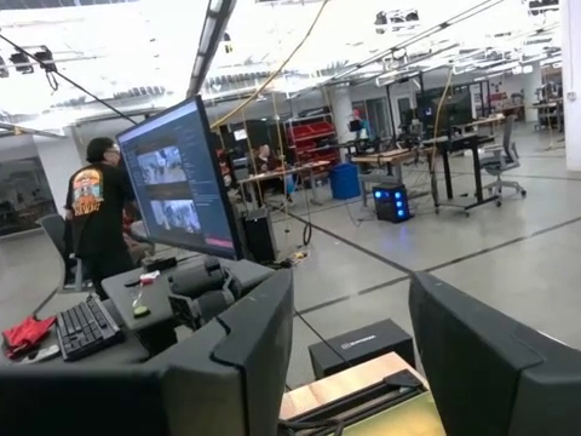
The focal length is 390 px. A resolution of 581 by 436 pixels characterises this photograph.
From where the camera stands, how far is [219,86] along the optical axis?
18.235 feet

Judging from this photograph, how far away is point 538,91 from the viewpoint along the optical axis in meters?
5.89

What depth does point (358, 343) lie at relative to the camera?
219.1 cm

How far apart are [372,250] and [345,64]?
9.495 ft

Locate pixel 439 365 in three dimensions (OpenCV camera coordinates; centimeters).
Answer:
(3.2, 3.2, 8.3)

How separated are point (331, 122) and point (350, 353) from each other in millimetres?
4467

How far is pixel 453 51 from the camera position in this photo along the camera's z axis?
222.01 inches

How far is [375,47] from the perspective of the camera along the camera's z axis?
558.0 centimetres

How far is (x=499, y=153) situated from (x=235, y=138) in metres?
3.64

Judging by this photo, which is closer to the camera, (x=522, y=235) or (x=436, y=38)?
(x=522, y=235)

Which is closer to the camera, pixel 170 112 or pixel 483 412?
pixel 483 412

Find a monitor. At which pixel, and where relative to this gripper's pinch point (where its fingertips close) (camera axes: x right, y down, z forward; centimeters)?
[179, 182], offset (-33.9, -12.3, 106.5)

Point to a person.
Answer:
(91, 224)

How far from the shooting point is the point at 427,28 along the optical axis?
5458mm

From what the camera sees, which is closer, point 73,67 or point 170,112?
point 170,112

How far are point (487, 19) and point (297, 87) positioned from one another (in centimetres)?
293.3

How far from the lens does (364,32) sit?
5472 mm

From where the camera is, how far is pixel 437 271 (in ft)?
11.44

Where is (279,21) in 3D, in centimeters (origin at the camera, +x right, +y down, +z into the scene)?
(-14.4, -253.9, 508.8)
